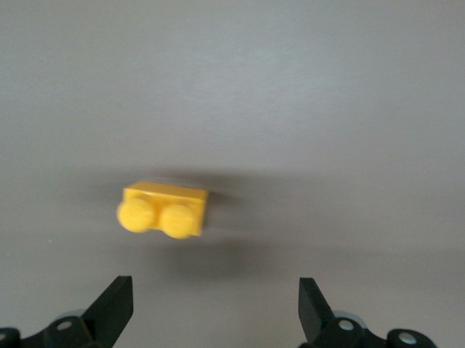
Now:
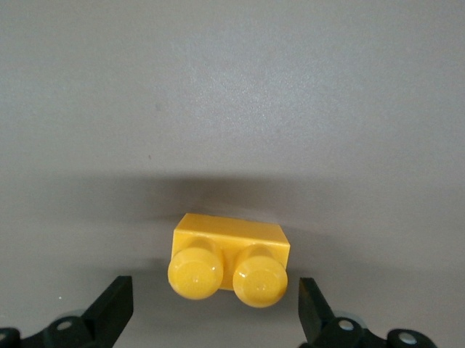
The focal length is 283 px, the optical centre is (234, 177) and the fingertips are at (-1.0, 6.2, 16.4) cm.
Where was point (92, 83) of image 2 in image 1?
[71, 84]
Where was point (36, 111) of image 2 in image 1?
[30, 105]
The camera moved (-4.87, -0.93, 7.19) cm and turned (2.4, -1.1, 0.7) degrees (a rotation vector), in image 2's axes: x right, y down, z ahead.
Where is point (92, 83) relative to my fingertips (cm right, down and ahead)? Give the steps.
Match in image 1: (71, 84)
Lens distortion: small, but the point shifts too little to triangulate reliably
Estimated depth ≈ 17.2 cm
Right of the camera = (x − centre x) × depth / focal length = (92 − 234) × 17.2 / 283 = -8.6 cm
Down from the camera = (y − centre y) × depth / focal length = (83 − 177) × 17.2 / 283 = -5.7 cm
Offset = (right, down, depth) − fingertips = (-8.6, -5.7, 17.2) − (-1.0, 6.2, 16.4) = (-7.6, -11.9, 0.8) cm
Between the fingers? no
